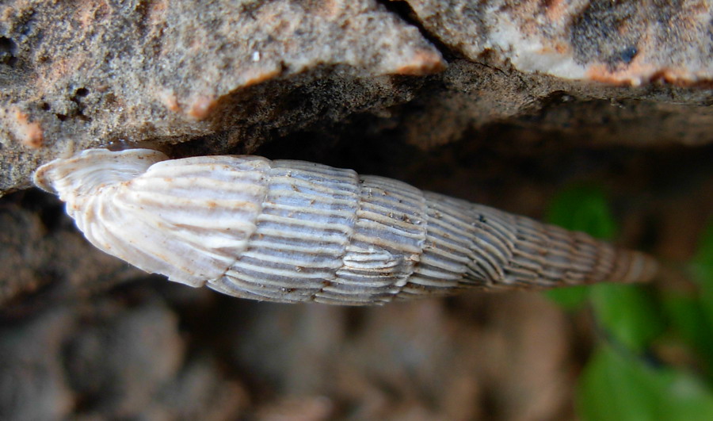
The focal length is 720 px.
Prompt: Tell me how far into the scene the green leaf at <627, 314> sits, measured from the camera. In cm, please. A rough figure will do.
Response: about 3 centimeters

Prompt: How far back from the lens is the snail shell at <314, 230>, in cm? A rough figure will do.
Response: about 2 centimeters

